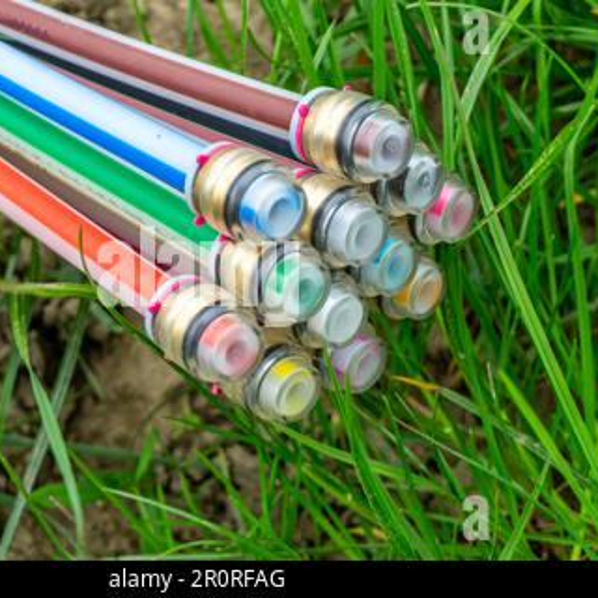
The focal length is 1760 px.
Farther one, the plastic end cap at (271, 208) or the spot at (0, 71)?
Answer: the spot at (0, 71)
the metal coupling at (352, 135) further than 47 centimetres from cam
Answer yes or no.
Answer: no
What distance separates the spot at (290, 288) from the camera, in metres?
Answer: 0.284 metres
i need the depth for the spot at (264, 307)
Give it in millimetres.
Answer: 286 millimetres
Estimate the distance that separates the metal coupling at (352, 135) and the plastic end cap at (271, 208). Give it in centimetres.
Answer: 2.0 centimetres
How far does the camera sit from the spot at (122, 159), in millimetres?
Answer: 299 millimetres
